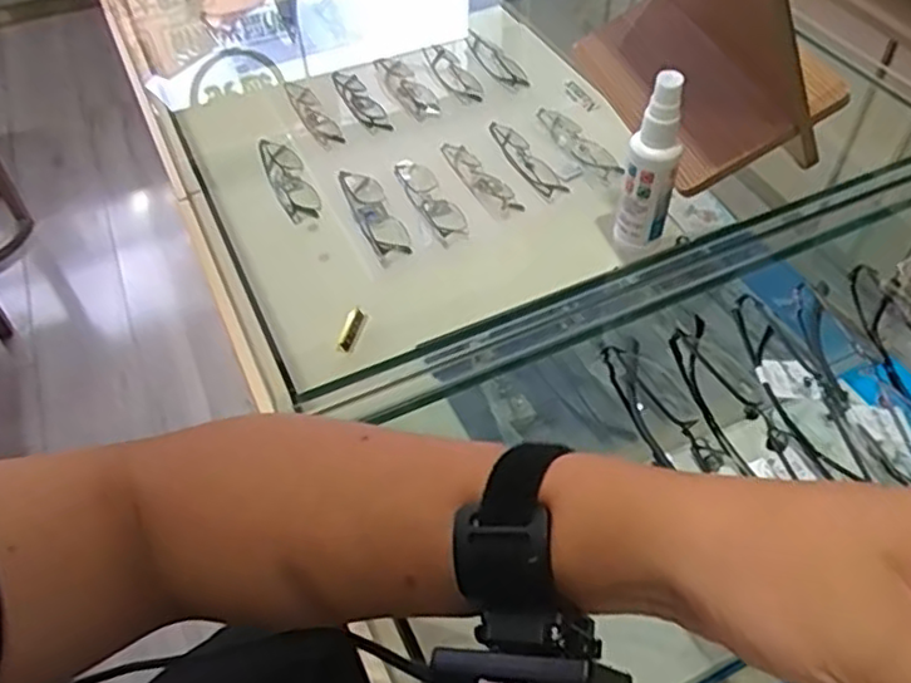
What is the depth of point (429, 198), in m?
0.840
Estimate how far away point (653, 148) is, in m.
0.441
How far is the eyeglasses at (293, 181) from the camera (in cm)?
87.3
